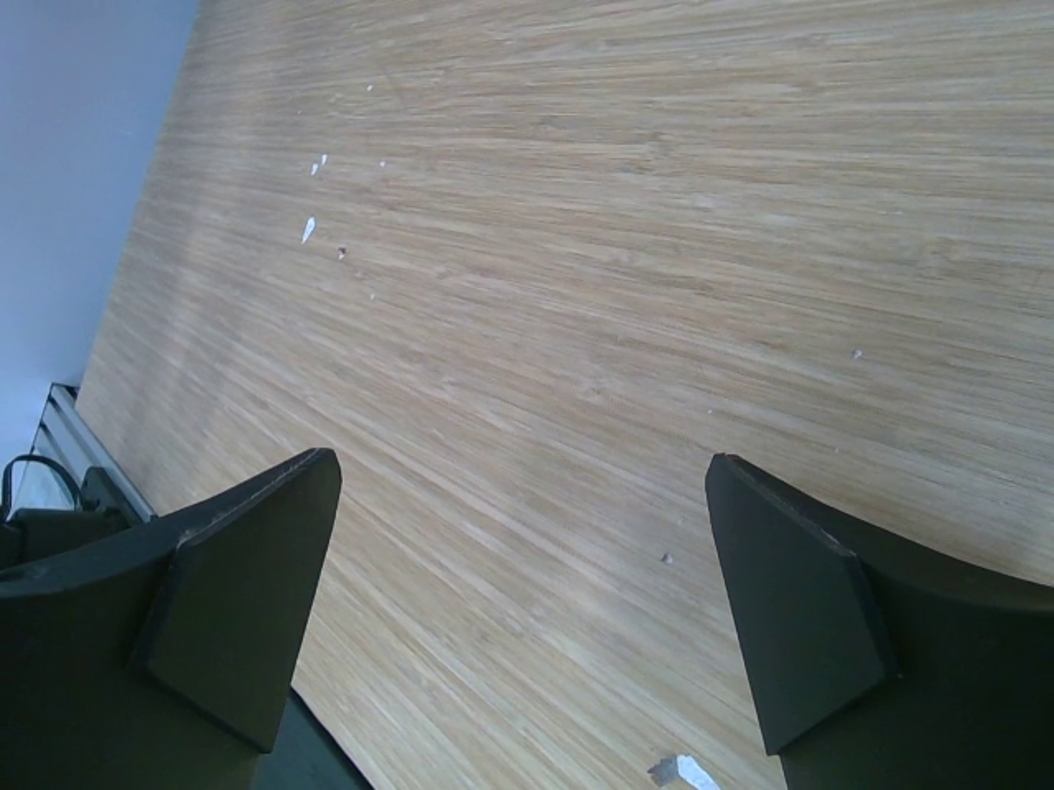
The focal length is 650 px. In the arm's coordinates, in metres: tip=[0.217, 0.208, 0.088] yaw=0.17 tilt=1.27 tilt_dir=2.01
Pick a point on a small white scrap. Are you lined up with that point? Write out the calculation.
Small white scrap: pixel (682, 766)
Where the gripper would land if lowered vertically: (673, 504)
Error right in the image ≈ -0.004 m
Error up in the image ≈ -0.075 m
Image right, in the arm's axes = (cos(yaw), sin(yaw)) = (cos(0.17), sin(0.17)) = (0.986, 0.169)
Image up, in the arm's axes = (-sin(yaw), cos(yaw)) = (-0.169, 0.986)
Move = error right × image right + error up × image up = -0.004 × (0.986, 0.169) + (-0.075) × (-0.169, 0.986) = (0.009, -0.075) m
Goal = tip + move = (0.217, 0.208) + (0.009, -0.075) = (0.226, 0.133) m
Length of the move = √(0.009² + (-0.075)²) = 0.076 m
Lined up (within 0.02 m)? 0.076 ≥ 0.02, so no
